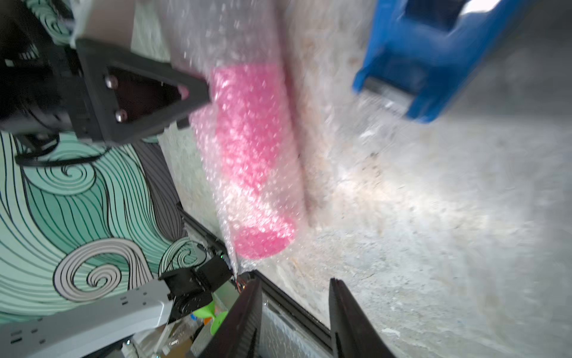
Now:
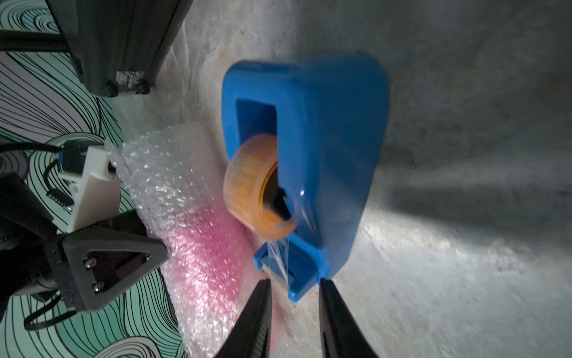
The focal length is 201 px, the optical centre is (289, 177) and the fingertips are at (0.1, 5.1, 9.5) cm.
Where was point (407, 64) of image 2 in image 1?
out of view
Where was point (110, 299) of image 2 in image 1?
[134, 136]
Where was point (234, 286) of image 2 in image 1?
[276, 153]
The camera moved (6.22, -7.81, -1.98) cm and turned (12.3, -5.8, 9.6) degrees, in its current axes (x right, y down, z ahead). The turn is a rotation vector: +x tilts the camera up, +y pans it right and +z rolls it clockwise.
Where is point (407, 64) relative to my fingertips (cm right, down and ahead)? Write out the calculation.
Match in image 1: out of view, so can't triangulate
Depth ≈ 7.9 cm
Right of the camera ≈ 4.6 cm
Down from the camera ≈ -4.1 cm
From the fingertips = (right, down, depth) - fingertips = (4.6, -4.1, 7.9) - (0.1, 5.1, 9.5) = (4.5, -9.2, -1.6) cm
Between the fingers? no
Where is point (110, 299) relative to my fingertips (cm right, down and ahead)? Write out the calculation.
Match in image 1: (134, 136)
Lens distortion: small, but non-square pixels can throw off triangulation
Depth ≈ 19.7 cm
Right of the camera ≈ -17.7 cm
Down from the camera ≈ 11.2 cm
From the fingertips = (right, down, depth) - fingertips = (-17.7, 11.2, 19.7) - (0.1, 5.1, 9.5) = (-17.8, 6.1, 10.2) cm
Between the fingers? no
